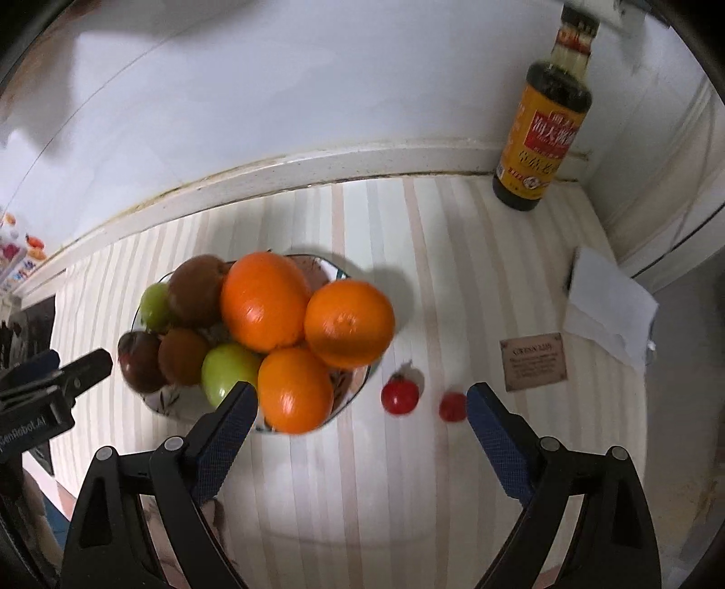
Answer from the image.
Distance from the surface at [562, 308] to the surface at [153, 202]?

0.514 meters.

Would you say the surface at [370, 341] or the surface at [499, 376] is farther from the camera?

The surface at [499, 376].

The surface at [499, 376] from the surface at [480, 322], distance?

0.053 meters.

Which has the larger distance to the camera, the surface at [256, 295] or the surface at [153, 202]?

The surface at [153, 202].

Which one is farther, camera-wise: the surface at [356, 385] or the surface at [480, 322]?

The surface at [480, 322].

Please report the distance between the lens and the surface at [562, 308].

0.235 meters.

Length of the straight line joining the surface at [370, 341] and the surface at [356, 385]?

0.049 meters.

